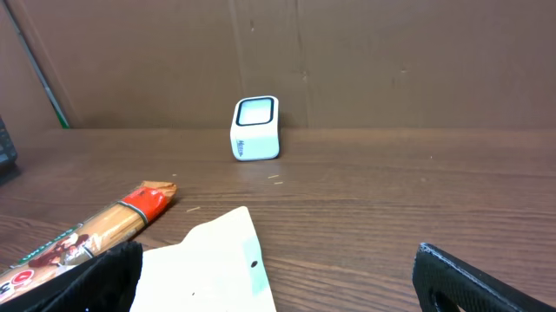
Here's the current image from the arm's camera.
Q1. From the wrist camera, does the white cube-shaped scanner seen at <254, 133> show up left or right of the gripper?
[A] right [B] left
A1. B

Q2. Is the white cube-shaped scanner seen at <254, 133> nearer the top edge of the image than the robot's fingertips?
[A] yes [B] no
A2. A

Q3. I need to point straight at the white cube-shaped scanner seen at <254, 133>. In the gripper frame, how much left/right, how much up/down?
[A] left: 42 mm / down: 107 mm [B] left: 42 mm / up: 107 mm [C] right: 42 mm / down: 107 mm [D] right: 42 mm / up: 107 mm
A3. A

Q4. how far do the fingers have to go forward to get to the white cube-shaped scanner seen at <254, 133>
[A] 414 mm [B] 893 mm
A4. A

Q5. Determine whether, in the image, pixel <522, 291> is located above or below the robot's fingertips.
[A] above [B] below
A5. B

